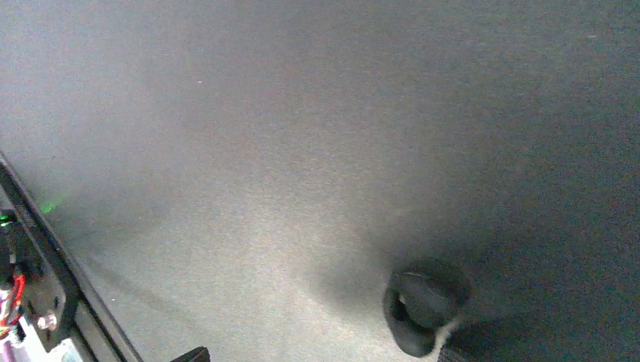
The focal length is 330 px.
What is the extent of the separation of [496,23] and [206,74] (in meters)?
0.128

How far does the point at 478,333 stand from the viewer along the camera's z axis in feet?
0.338

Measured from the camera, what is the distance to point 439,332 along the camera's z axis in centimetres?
10.9

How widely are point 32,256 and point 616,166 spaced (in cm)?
36.2

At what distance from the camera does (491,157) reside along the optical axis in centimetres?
9.9

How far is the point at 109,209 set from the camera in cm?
21.9

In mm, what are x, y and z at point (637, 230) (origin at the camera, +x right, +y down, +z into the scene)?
(82, 12, 83)

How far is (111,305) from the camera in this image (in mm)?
224

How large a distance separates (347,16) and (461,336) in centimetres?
11.9

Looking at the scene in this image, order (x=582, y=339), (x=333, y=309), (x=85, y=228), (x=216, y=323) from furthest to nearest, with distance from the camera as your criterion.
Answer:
(x=85, y=228) > (x=216, y=323) > (x=333, y=309) > (x=582, y=339)

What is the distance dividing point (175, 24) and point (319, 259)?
14.5cm

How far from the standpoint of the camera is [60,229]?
26.3 cm

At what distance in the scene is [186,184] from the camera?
17.5cm

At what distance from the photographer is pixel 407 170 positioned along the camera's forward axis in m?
0.113

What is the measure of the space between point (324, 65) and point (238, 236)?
88 mm

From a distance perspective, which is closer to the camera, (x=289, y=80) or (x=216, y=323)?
(x=289, y=80)

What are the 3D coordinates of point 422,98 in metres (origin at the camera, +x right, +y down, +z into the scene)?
(0.035, -0.028, 0.109)

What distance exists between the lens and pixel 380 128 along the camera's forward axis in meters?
0.117

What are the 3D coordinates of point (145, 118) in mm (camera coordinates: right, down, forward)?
(-101, -38, 193)

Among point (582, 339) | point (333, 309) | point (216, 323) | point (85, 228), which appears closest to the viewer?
point (582, 339)

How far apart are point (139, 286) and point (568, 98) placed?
0.761 ft

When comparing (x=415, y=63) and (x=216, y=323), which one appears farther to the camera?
(x=216, y=323)

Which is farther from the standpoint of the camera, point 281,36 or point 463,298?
point 281,36
